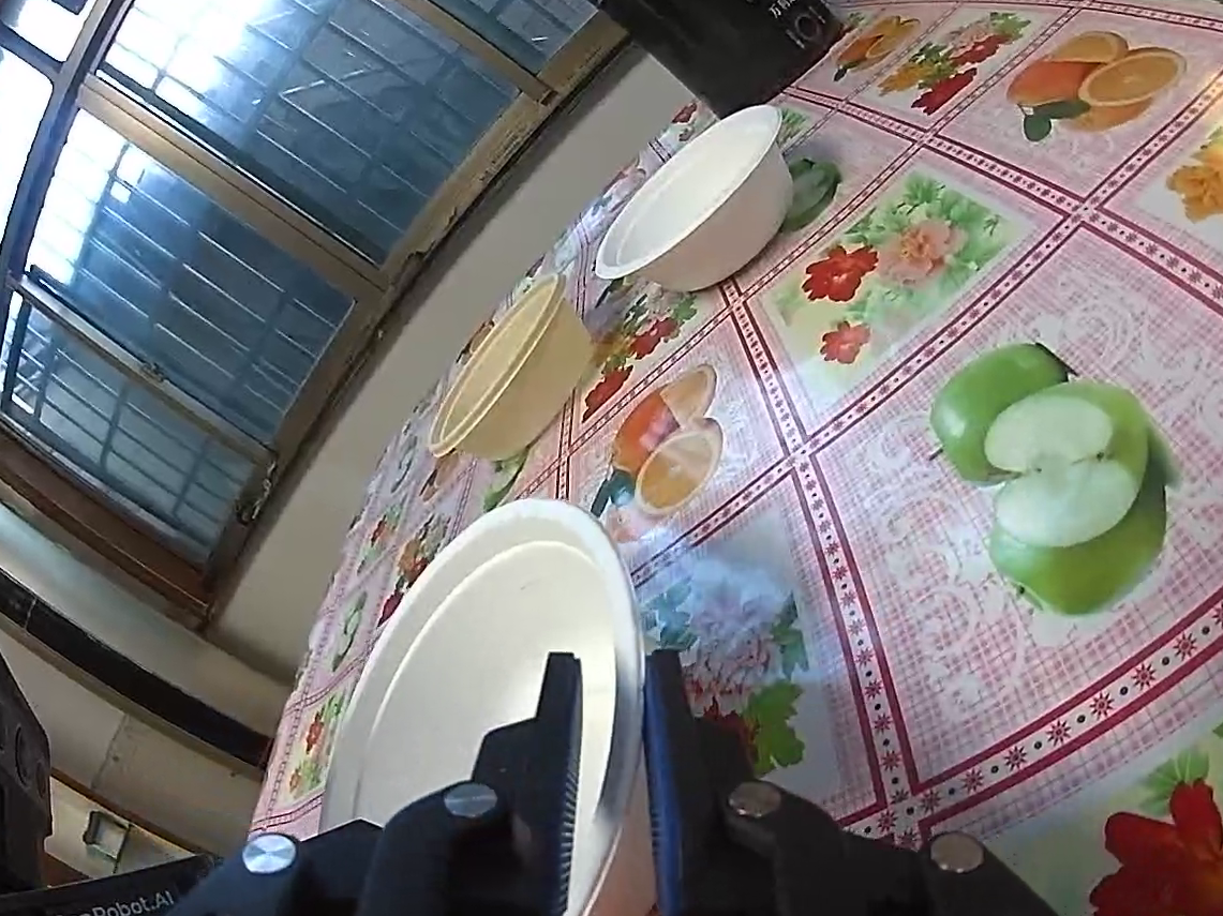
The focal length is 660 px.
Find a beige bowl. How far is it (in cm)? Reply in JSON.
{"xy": [519, 377], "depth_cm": 37.1}
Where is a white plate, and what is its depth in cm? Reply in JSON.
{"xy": [531, 581], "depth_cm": 19.2}
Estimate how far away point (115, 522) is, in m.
1.81
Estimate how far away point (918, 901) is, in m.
0.06
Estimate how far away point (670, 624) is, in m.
0.21
